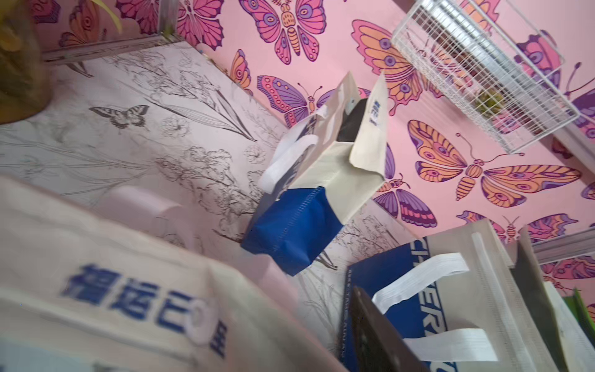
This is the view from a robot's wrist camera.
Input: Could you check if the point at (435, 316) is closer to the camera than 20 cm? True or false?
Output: false
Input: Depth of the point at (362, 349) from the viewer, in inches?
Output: 2.7 in
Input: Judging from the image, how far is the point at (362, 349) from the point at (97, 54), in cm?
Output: 64.8 cm
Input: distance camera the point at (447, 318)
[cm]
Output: 26.0 cm
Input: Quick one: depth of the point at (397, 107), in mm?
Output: 531 mm
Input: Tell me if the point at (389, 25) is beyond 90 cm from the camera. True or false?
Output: false
